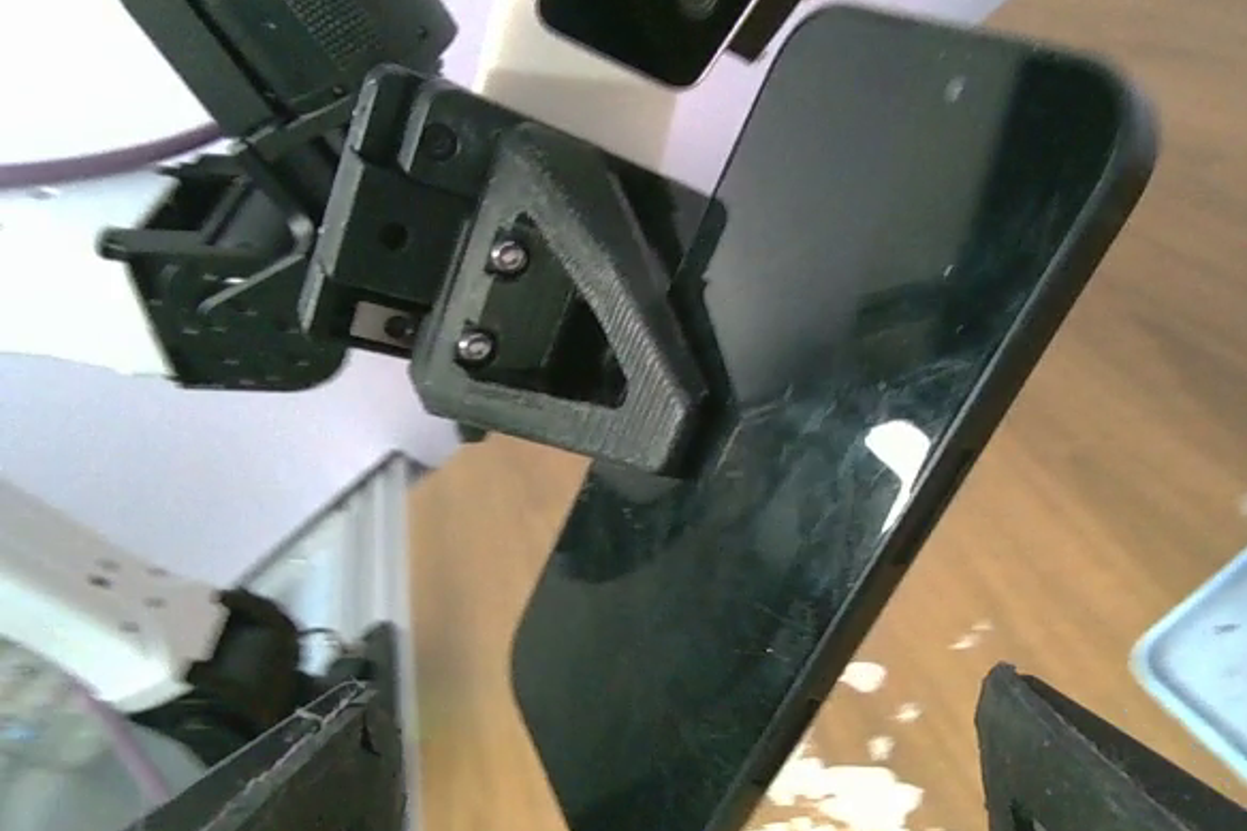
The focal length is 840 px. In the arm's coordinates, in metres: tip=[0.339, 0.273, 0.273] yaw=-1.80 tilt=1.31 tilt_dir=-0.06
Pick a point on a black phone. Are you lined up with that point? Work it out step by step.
Black phone: at (932, 180)
Where the gripper would land if lowered straight down: below the picture
Gap right in the picture ≈ 0.047 m
Gap up in the picture ≈ 0.056 m
Picture right, in the arm's axes = (cos(yaw), sin(yaw)) = (cos(-1.80), sin(-1.80)) = (-0.227, -0.974)
Picture up, in the arm's axes = (-sin(yaw), cos(yaw)) = (0.974, -0.227)
Move = gap right × picture right + gap up × picture up = 0.047 × (-0.227, -0.974) + 0.056 × (0.974, -0.227) = (0.044, -0.058) m
New position = tip + move = (0.339, 0.273) + (0.044, -0.058) = (0.383, 0.215) m
Distance to move = √(0.044² + (-0.058)²) = 0.073 m
Lined up (within 0.02 m)? 0.073 ≥ 0.02, so no
